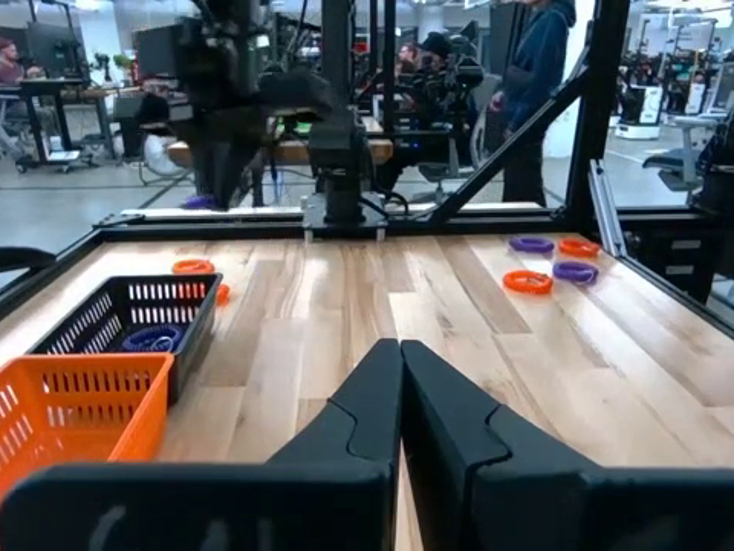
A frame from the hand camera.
Give the depth of pixel (208, 418) relative to the camera.
[1] 36.5 cm
[2] 74.9 cm
1
Give the depth of pixel (488, 309) relative to the camera.
[1] 90.5 cm
[2] 53.0 cm
[3] 31.1 cm
2
Give the depth of pixel (430, 294) relative to the camera.
[1] 36.0 cm
[2] 56.8 cm
2
Give the depth of pixel (312, 218) relative to the camera.
[1] 45.3 cm
[2] 75.8 cm
2
Give the depth of pixel (58, 421) relative to the camera.
[1] 22.7 cm
[2] 34.6 cm
2
Give the depth of pixel (318, 184) relative to the camera.
[1] 165.6 cm
[2] 112.2 cm
[3] 76.1 cm
3
Please tell me the depth of pixel (578, 360) as seen from the camera.
[1] 86.6 cm
[2] 22.1 cm
[3] 171.5 cm
[4] 43.8 cm
4
